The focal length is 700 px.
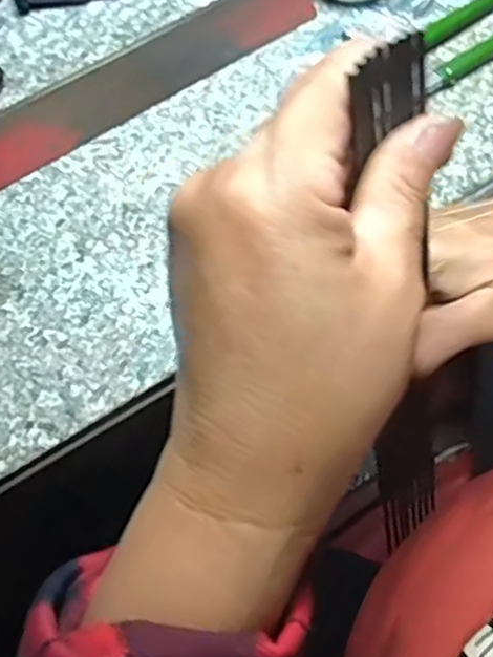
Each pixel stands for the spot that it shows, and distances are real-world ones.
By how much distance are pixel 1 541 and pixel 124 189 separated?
56.3 cm

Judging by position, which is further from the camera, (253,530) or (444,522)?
(444,522)

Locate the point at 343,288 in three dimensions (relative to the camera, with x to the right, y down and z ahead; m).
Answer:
(0.023, -0.010, 0.161)

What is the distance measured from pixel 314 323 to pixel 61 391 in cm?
24.5

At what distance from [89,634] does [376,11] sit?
0.41 m

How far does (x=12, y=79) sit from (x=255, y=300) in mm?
353

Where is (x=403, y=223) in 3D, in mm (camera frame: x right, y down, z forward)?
(42, -28, 183)

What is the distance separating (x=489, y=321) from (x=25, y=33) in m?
0.36

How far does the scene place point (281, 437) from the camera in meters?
0.17

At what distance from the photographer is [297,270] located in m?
0.16

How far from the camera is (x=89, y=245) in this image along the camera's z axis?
402 mm

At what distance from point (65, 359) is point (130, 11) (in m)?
0.24

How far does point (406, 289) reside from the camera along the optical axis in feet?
0.57

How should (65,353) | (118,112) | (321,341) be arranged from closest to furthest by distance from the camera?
(321,341) < (65,353) < (118,112)

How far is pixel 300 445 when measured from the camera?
165 millimetres

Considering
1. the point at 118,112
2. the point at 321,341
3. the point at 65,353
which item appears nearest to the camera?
the point at 321,341

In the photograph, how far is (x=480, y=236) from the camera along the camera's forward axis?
0.28 m

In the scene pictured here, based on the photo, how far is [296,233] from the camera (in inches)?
6.13

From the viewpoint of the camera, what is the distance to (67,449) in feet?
1.21

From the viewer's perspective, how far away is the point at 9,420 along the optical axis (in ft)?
1.22

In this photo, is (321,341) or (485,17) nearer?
(321,341)

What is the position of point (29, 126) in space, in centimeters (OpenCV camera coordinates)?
(-12.5, -11.8, 40.9)
